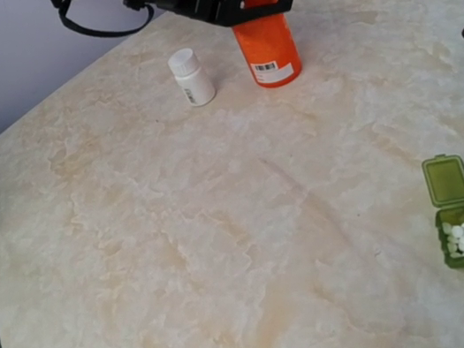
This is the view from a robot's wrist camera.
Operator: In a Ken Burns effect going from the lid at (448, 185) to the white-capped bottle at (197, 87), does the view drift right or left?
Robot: Left
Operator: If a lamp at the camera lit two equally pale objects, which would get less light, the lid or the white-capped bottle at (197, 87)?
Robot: The white-capped bottle
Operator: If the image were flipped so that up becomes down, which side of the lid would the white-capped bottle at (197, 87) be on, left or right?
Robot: Left
